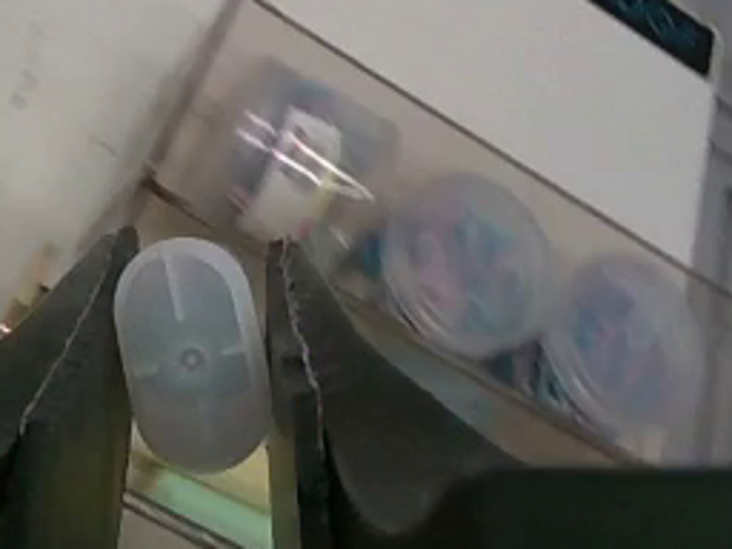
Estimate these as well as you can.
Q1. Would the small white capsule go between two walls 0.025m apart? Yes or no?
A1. Yes

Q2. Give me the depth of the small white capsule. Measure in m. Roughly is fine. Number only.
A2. 0.11

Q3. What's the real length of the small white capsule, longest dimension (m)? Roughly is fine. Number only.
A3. 0.02

